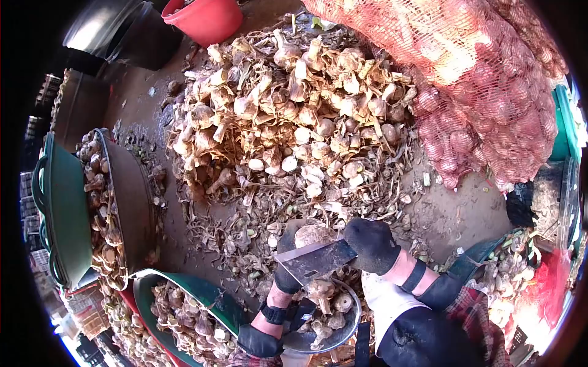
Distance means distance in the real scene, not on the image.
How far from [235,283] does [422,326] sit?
56.1 cm

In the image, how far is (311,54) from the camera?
0.317 metres

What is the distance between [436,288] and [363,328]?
20.7 centimetres

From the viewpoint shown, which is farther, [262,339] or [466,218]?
[466,218]

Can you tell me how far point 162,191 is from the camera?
1.755ft

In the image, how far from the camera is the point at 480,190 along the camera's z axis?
0.436 m

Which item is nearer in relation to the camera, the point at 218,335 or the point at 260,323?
the point at 260,323

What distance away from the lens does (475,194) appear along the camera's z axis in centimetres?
44.3

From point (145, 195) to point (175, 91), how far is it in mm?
395

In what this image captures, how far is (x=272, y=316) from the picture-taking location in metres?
0.257

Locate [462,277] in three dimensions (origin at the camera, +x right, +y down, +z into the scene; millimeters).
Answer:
(418, 237, 334)

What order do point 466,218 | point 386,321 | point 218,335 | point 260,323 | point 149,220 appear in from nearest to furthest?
point 386,321 → point 260,323 → point 218,335 → point 466,218 → point 149,220

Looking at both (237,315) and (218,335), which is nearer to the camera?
(218,335)

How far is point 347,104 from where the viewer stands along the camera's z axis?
38.4 cm

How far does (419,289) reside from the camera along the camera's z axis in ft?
0.781

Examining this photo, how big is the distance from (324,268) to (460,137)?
0.428 m

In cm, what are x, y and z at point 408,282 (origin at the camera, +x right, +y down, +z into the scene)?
(16.5, 15.2, 24.6)

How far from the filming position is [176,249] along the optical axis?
1.799 feet

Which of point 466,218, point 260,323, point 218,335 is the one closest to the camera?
point 260,323

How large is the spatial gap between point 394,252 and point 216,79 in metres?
0.463

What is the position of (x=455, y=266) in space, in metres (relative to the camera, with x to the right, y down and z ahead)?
(0.479, 0.250, 0.430)

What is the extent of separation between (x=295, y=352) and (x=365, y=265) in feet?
1.361

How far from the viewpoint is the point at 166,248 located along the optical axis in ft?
1.813
